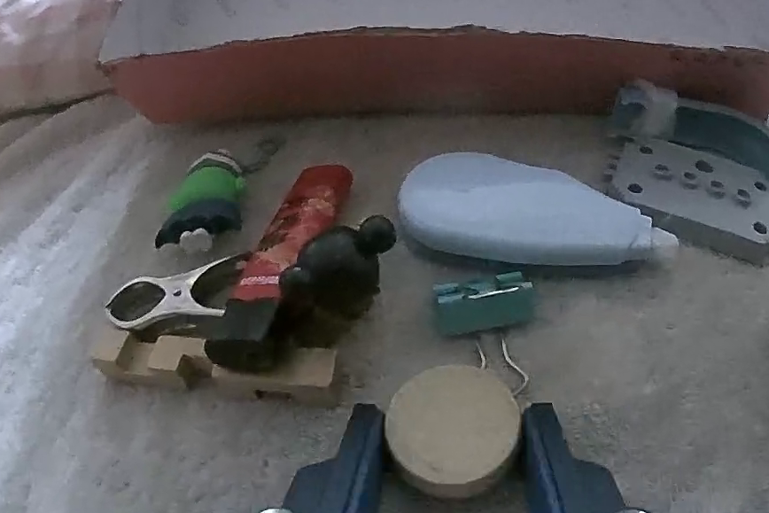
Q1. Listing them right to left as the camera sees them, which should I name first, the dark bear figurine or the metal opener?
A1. the dark bear figurine

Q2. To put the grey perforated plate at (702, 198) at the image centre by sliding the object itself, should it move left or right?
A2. left

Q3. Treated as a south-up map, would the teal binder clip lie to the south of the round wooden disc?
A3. yes

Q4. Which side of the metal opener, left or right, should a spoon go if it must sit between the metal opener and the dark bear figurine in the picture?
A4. right

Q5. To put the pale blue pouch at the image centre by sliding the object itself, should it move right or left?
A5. left

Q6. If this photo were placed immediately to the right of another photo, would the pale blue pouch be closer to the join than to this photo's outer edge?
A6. no

